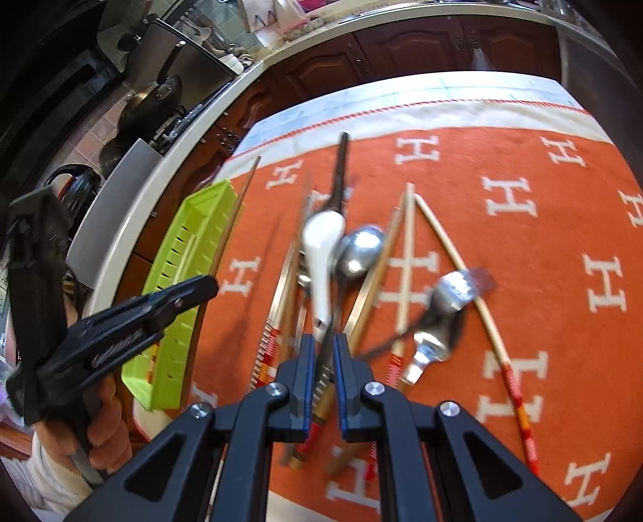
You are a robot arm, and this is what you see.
the pan located at <151, 100> depth (from camera):
18in.
measured distance the pan located at <151, 100> to the point at <314, 314>:
31in.
spatial distance the point at <507, 193> to the point at <343, 80>:
33in.
the point at <507, 193> depth from viewpoint:
6in.
camera-to-point at <336, 216> distance:
9in.
measured depth of the point at <150, 153>:
17in.
